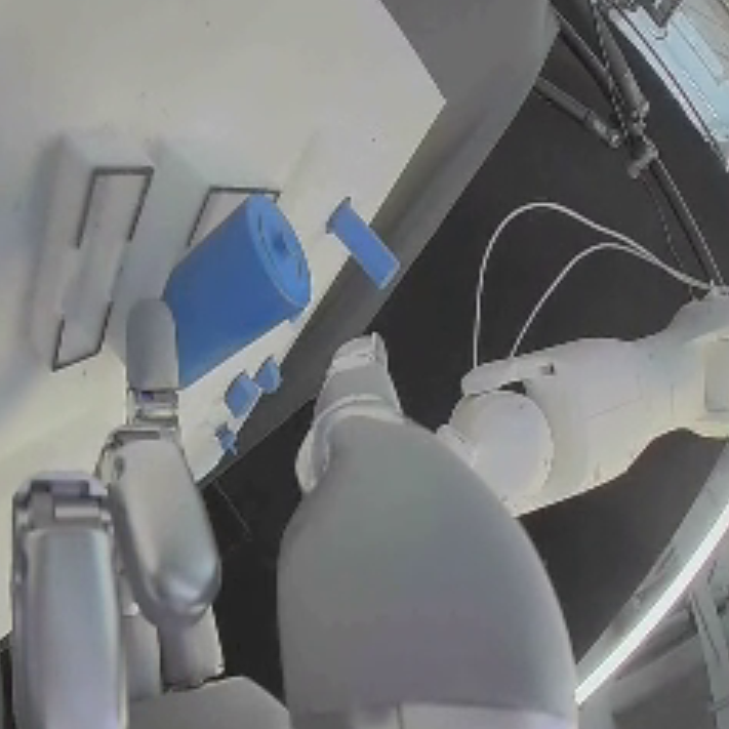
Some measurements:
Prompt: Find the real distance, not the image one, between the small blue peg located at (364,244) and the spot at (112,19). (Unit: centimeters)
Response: 17.2

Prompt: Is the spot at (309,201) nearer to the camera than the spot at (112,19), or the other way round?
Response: spot at (112,19)

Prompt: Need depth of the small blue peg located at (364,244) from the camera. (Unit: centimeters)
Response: 23.2

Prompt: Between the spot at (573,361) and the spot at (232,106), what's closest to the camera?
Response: spot at (232,106)

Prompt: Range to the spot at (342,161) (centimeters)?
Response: 21.6

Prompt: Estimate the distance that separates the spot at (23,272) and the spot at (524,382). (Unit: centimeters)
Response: 39.5

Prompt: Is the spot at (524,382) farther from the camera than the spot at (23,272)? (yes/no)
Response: Yes.

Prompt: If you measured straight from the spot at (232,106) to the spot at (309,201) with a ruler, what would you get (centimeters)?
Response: 9.1

